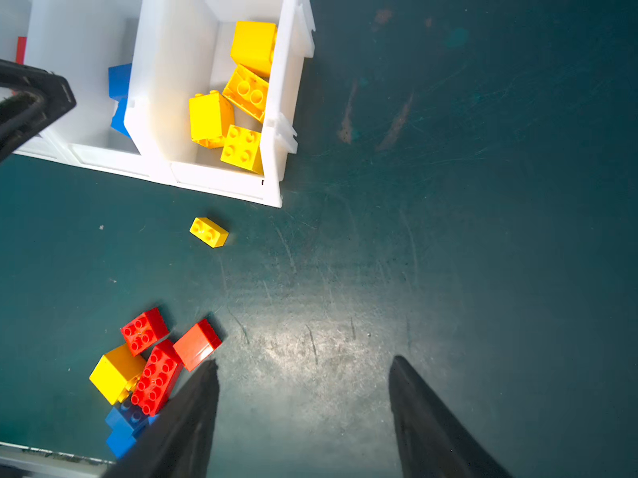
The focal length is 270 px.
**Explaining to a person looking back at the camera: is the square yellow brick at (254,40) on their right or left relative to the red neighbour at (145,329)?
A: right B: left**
B

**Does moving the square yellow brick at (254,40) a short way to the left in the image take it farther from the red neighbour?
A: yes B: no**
B

